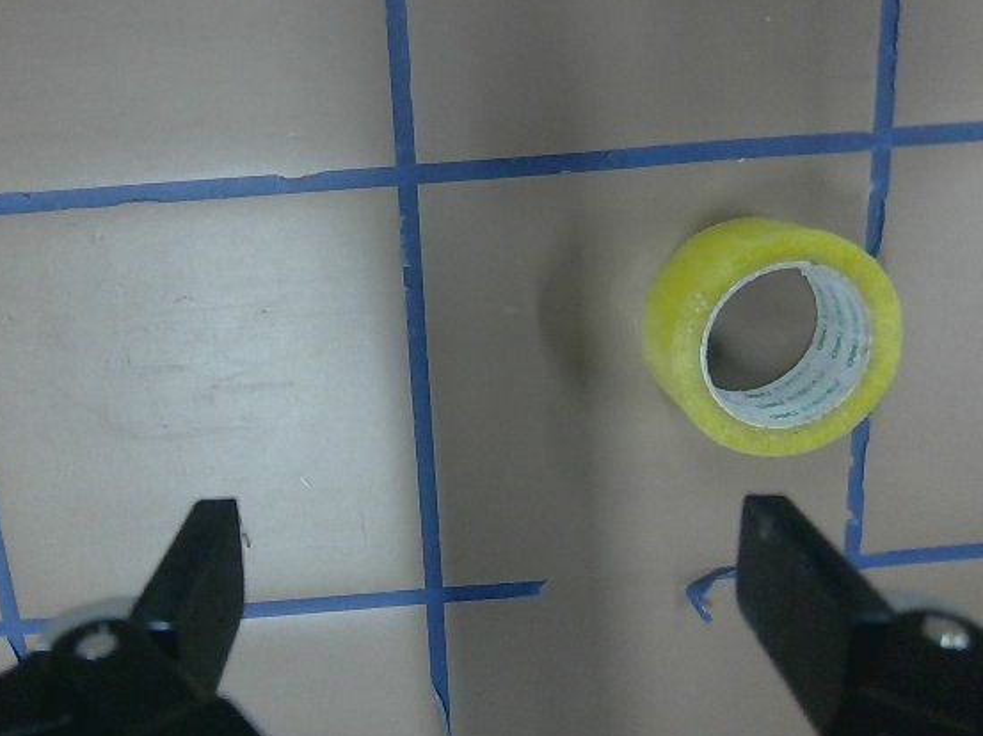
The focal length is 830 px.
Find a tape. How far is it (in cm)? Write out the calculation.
Pixel: (815, 404)
Edges: (686, 243), (862, 419)
Apparent span = sqrt((862 - 686)^2 + (419 - 243)^2) = 249 px
Real span: about 11.8 cm
Depth = focal length * real span / apparent span = 830 * 11.8 / 249 = 39.3 cm
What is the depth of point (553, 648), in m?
0.48
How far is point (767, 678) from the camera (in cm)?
48.9
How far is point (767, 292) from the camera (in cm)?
43.2
